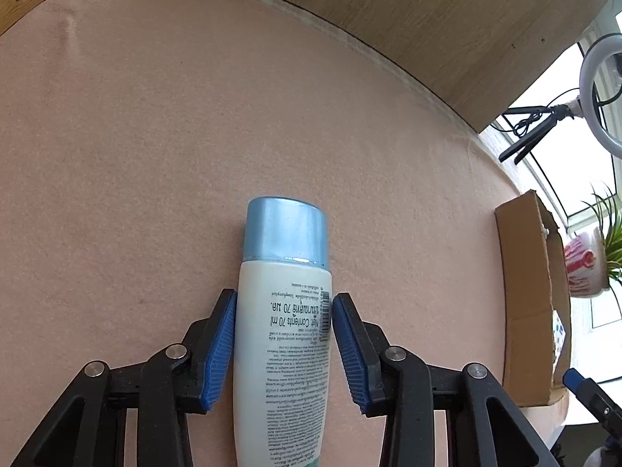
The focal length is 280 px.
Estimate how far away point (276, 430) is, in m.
0.088
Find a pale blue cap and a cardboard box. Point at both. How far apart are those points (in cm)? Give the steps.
Pale blue cap: pixel (288, 230), depth ≈ 11.4 cm
Cardboard box: pixel (523, 230), depth ≈ 24.8 cm
Difference across the image ≈ 28.0 cm
Depth difference = 24.8 - 11.4 = 13.4 cm
Straight-line distance = √(difference across the image² + depth difference²) = √(28.0² + 13.4²) = 31.0 cm
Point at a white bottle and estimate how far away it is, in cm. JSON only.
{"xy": [283, 311], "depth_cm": 10.2}
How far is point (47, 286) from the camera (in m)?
0.088
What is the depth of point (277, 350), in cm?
9.7
